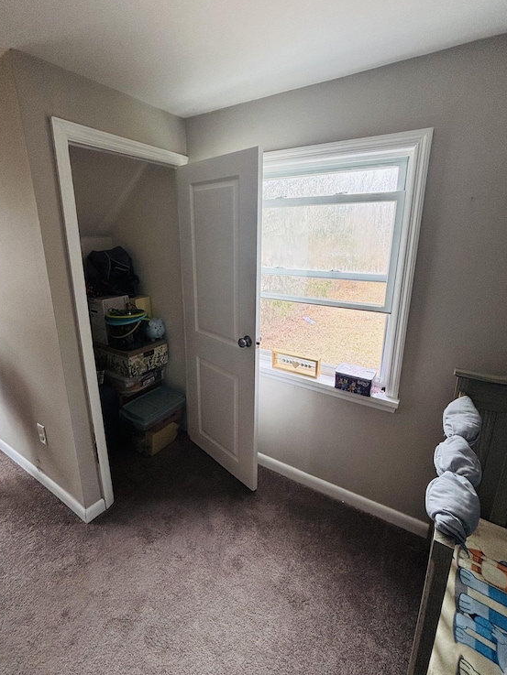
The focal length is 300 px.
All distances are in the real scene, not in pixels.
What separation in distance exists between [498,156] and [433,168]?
210 mm

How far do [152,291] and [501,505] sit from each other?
2326 millimetres

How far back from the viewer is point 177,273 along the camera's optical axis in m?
2.13

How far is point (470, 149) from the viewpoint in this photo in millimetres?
1144

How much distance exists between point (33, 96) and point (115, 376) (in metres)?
1.64

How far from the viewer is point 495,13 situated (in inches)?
35.8

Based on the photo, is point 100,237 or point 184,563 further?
point 100,237

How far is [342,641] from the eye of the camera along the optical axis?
4.13ft

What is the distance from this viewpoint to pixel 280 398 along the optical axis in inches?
76.0

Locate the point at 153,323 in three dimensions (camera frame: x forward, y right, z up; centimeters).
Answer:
(228, -76, 11)

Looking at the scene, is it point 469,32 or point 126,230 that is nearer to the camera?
point 469,32

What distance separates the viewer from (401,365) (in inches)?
58.7

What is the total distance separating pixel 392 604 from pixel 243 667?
2.18ft

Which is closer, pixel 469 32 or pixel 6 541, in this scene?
pixel 469 32

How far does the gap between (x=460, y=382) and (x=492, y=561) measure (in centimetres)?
62

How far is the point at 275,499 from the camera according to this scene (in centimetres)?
188

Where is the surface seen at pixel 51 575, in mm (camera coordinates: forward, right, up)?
(1456, -930, -1089)

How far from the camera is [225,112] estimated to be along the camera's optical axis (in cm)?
168

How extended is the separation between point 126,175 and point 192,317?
1.12 meters

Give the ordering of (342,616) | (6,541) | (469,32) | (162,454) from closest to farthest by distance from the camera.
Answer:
1. (469,32)
2. (342,616)
3. (6,541)
4. (162,454)

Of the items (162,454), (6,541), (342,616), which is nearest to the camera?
(342,616)

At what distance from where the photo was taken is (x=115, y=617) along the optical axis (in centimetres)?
131

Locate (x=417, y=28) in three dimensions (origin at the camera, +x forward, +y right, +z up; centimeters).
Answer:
(98, 56, 106)
